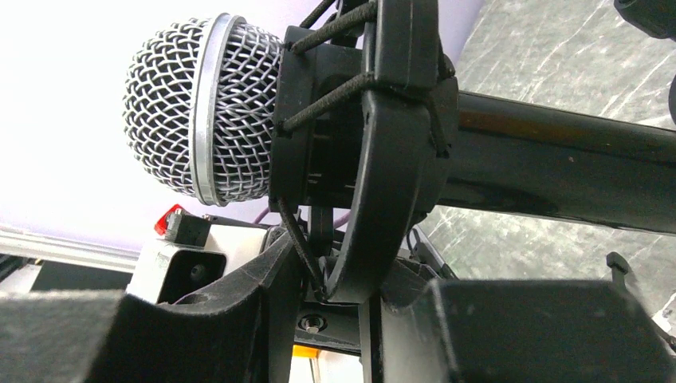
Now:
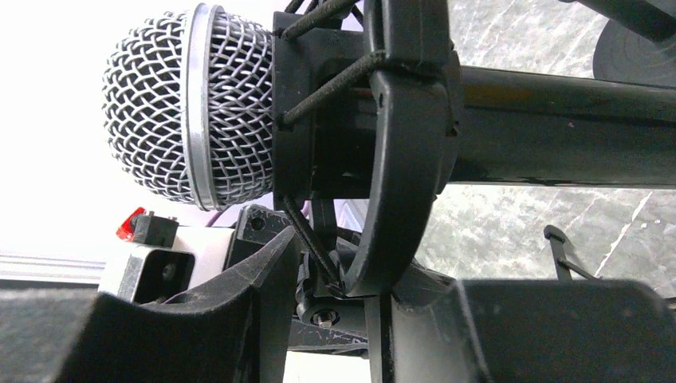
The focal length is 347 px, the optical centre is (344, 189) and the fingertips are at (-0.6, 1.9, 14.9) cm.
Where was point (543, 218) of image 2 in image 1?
[604, 246]
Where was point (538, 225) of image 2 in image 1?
[598, 253]
